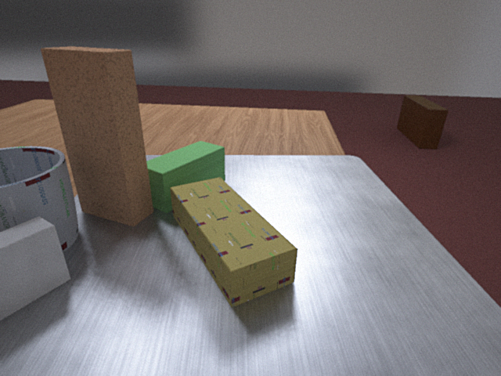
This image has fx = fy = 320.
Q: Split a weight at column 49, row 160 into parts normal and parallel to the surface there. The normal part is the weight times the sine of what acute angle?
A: 0°.
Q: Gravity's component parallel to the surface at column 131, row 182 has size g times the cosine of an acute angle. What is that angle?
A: 0°.
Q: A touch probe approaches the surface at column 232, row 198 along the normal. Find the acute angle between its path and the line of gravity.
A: 0°.
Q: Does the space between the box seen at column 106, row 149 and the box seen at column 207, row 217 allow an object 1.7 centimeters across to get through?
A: Yes.
